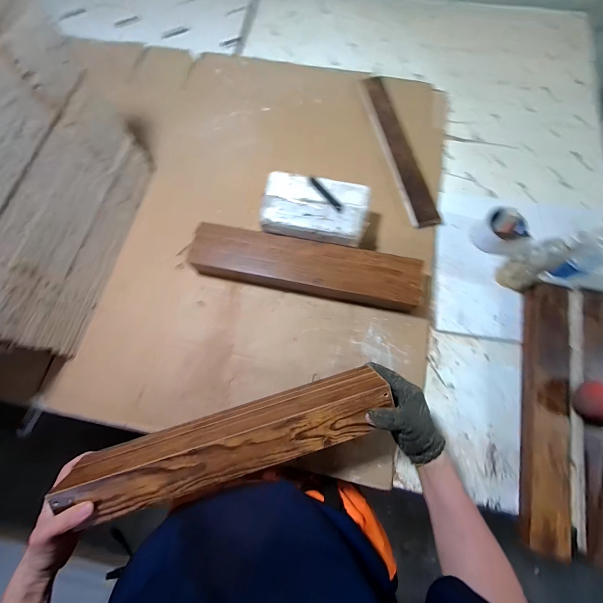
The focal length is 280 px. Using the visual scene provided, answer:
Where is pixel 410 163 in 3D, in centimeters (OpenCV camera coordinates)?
(25.8, -32.6, 67.2)

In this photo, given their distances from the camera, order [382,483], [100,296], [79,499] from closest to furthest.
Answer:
1. [79,499]
2. [382,483]
3. [100,296]

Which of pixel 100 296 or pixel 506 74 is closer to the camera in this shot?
pixel 100 296

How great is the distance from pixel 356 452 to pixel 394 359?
0.183 metres

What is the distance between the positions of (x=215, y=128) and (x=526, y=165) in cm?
77.5

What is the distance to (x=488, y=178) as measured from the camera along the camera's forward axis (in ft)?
2.289

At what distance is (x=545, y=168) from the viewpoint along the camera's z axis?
2.288 ft

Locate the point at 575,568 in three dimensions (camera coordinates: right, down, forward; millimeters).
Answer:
(1079, 1051, 1115)

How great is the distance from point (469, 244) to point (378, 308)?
259mm

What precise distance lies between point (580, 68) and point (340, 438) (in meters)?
1.115

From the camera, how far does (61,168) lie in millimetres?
476

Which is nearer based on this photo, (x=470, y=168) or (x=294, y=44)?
(x=470, y=168)

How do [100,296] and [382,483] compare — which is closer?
[382,483]

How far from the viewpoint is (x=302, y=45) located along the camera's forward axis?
0.848 m

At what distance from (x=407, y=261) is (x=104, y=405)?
63.1 centimetres

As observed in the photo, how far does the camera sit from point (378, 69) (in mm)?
791

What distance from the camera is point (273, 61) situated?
0.804m

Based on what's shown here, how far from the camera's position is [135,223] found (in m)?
0.644

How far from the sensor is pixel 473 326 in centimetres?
57.9

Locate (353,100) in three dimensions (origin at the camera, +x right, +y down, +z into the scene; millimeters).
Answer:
(136, -520, 734)

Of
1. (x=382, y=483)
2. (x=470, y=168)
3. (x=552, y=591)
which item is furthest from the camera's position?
(x=552, y=591)

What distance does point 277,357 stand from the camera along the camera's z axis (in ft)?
1.854

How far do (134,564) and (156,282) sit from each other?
0.459 meters
